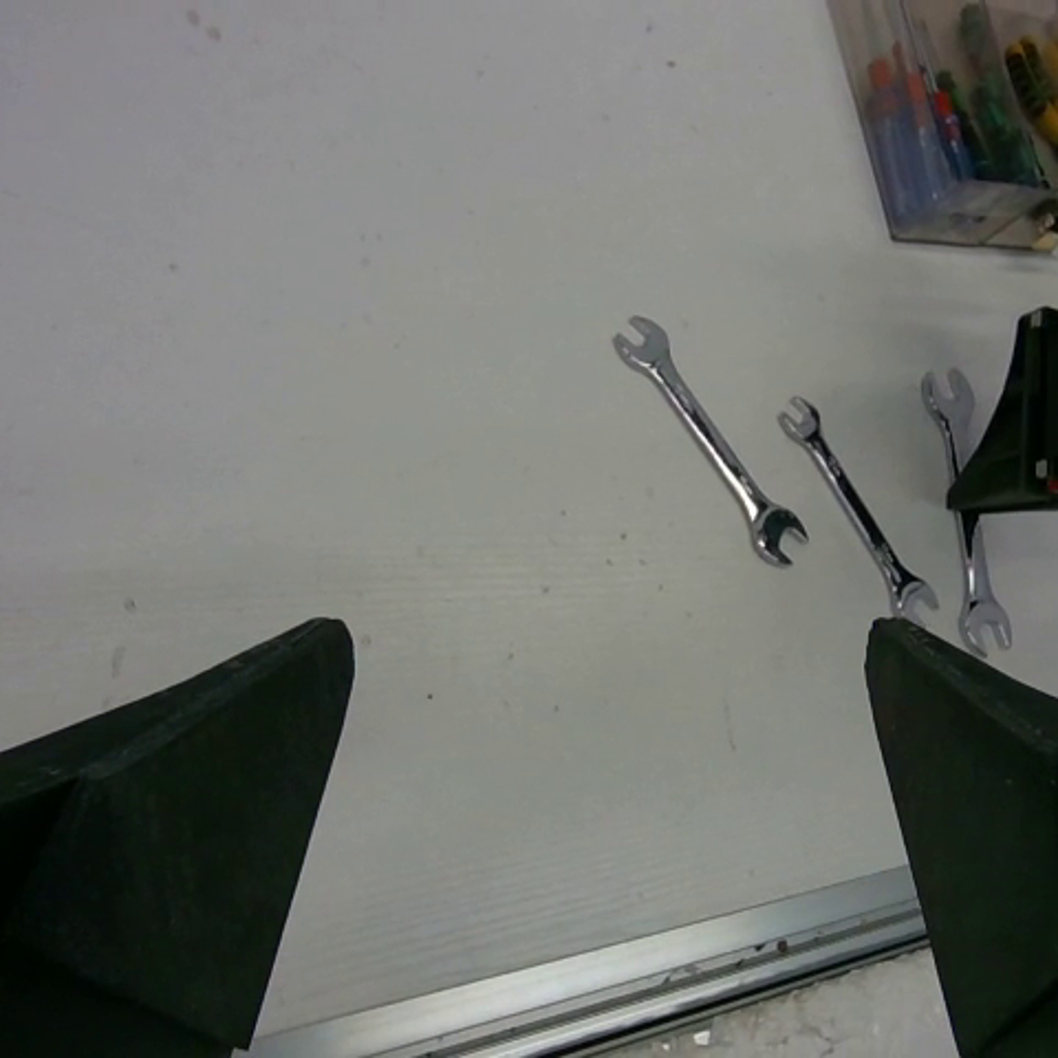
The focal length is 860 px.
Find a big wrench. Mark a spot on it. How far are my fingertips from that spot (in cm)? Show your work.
Where the fingertips would meet: at (606, 635), depth ≈ 14.9 cm
Big wrench: at (770, 523), depth ≈ 45.4 cm
Forward = object depth − fingertip depth = 45.4 − 14.9 = 30.5 cm
Right of the fingertips ≈ 7.4 cm
Down from the fingertips ≈ -2.6 cm
Distance = √(forward² + right² + down²) = √(30.5² + 7.4² + (-2.6)²) = 31.5 cm
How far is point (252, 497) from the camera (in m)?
0.365
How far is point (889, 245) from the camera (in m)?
0.547
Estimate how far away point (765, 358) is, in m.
0.486
